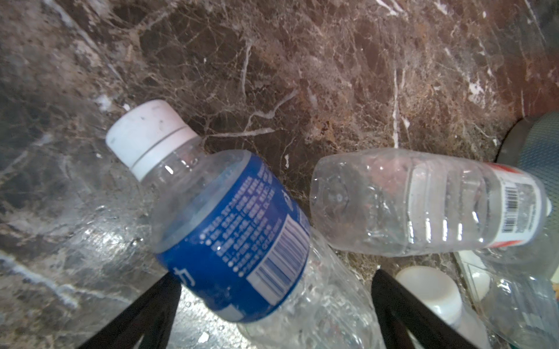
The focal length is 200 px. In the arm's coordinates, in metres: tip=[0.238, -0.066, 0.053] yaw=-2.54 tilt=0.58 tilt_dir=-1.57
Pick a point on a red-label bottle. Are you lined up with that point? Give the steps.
Red-label bottle: pixel (424, 205)
Going straight down, the gripper lands at: (272, 281)
Offset right in the picture ≈ 0.083 m
Offset up in the picture ≈ 0.031 m
Picture right, in the arm's axes = (cos(yaw), sin(yaw)) = (cos(-2.54), sin(-2.54)) = (-0.824, -0.566)
Picture up, in the arm's axes = (-sin(yaw), cos(yaw)) = (0.566, -0.824)
Move = offset right × picture right + offset up × picture up = 0.083 × (-0.824, -0.566) + 0.031 × (0.566, -0.824) = (-0.051, -0.073) m
New position = tip + move = (0.238, -0.066) + (-0.051, -0.073) = (0.187, -0.139) m
Distance to move = √((-0.051)² + (-0.073)²) = 0.089 m
Lined up (within 0.02 m)? 0.089 ≥ 0.02, so no
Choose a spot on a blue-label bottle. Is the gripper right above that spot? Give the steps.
Blue-label bottle: pixel (236, 236)
Going straight down, the gripper lands at: (272, 281)
Offset right in the picture ≈ -0.020 m
Offset up in the picture ≈ 0.029 m
Picture right, in the arm's axes = (cos(yaw), sin(yaw)) = (cos(-2.54), sin(-2.54)) = (-0.824, -0.566)
Picture up, in the arm's axes = (-sin(yaw), cos(yaw)) = (0.566, -0.824)
Move = offset right × picture right + offset up × picture up = -0.020 × (-0.824, -0.566) + 0.029 × (0.566, -0.824) = (0.033, -0.013) m
New position = tip + move = (0.238, -0.066) + (0.033, -0.013) = (0.271, -0.079) m
Distance to move = √(0.033² + (-0.013)²) = 0.035 m
Lined up (within 0.02 m)? 0.035 ≥ 0.02, so no
